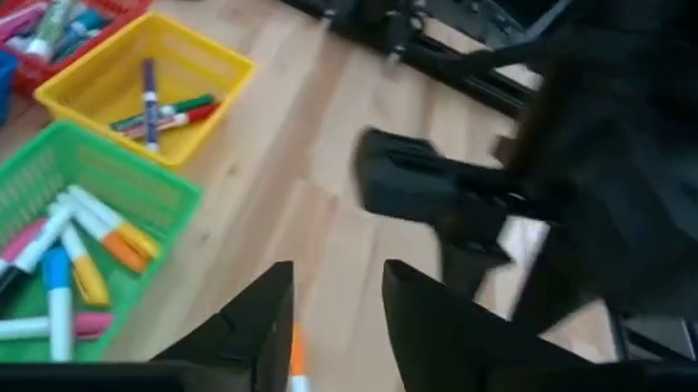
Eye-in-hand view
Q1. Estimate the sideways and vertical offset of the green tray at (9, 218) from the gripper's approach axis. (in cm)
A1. It's 20.2 cm to the left and 4.1 cm down.

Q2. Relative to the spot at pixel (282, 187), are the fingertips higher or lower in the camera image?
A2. The fingertips are lower in the camera image.

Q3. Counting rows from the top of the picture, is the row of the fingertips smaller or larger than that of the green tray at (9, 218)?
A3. The row number is larger for the fingertips.

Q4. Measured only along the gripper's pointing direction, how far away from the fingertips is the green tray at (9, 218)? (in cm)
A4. 15.0 cm or so.

